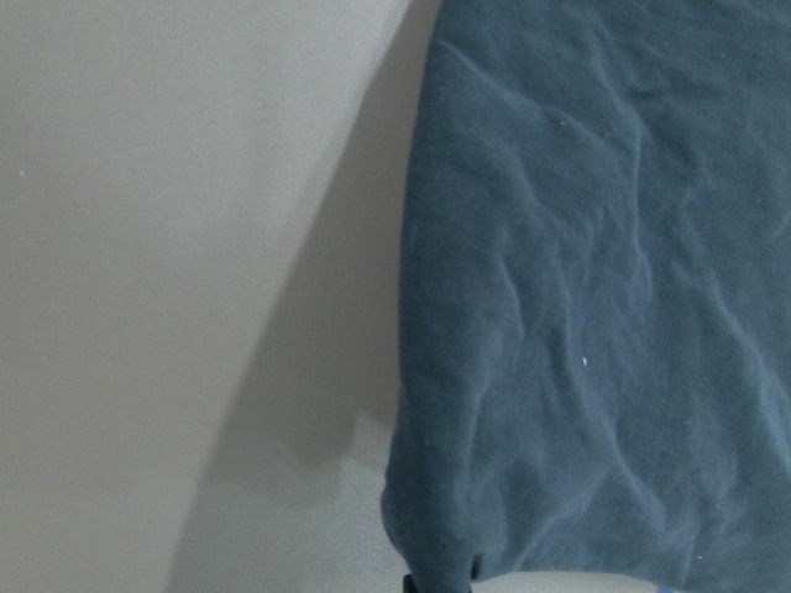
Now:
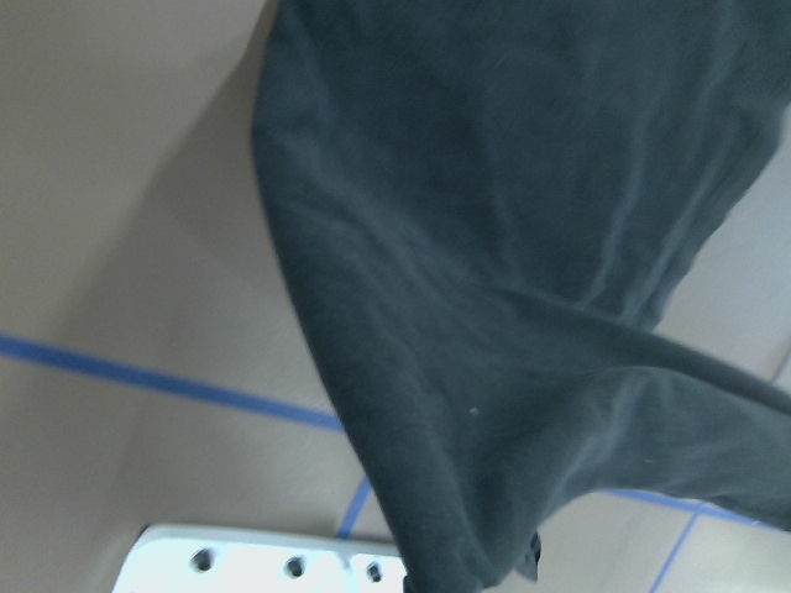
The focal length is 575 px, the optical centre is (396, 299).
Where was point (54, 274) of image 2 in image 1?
out of view
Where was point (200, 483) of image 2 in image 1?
out of view
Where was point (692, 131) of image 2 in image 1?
out of view
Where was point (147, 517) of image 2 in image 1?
out of view
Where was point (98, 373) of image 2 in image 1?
out of view
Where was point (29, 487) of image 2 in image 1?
out of view
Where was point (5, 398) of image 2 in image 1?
out of view
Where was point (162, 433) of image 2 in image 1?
out of view
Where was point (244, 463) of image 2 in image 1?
out of view
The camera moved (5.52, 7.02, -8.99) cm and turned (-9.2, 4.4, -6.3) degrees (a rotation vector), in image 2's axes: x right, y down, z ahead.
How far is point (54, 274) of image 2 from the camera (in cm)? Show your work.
In image 1: out of view, so can't triangulate
Depth ≈ 26.6 cm
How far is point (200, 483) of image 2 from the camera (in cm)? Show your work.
In image 1: out of view, so can't triangulate
Depth ≈ 32.8 cm
